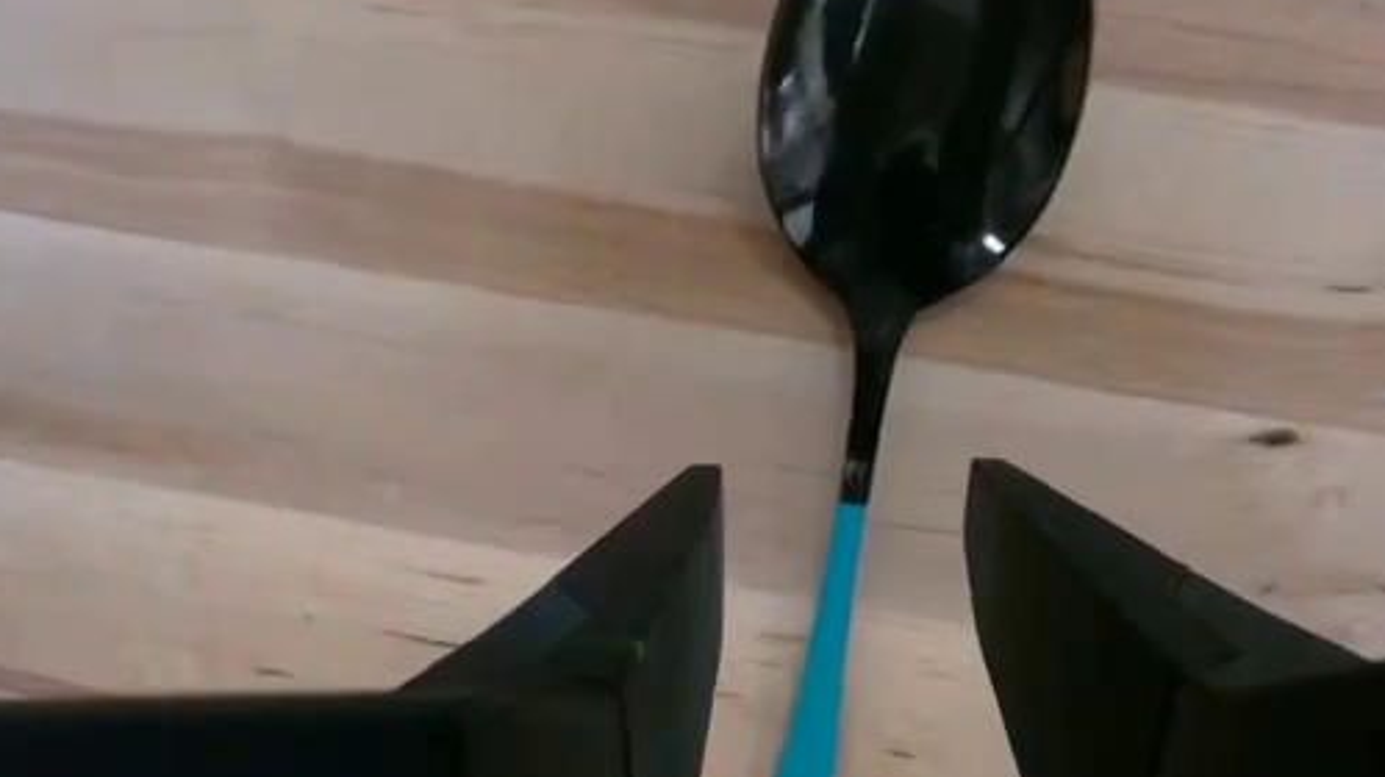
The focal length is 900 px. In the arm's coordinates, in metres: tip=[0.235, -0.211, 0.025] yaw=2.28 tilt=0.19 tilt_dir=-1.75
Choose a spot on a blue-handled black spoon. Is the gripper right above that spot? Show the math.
Blue-handled black spoon: at (914, 92)
Where the gripper would land: (845, 422)
Gap right in the image ≈ 0.008 m
Gap up in the image ≈ 0.049 m
Image right, in the arm's axes = (cos(yaw), sin(yaw)) = (cos(2.28), sin(2.28)) = (-0.651, 0.759)
Image up, in the arm's axes = (-sin(yaw), cos(yaw)) = (-0.759, -0.651)
Move = gap right × image right + gap up × image up = 0.008 × (-0.651, 0.759) + 0.049 × (-0.759, -0.651) = (-0.042, -0.026) m
New position = tip + move = (0.235, -0.211) + (-0.042, -0.026) = (0.193, -0.237) m
Length of the move = √((-0.042)² + (-0.026)²) = 0.049 m
Lined up (within 0.02 m)? 0.049 ≥ 0.02, so no
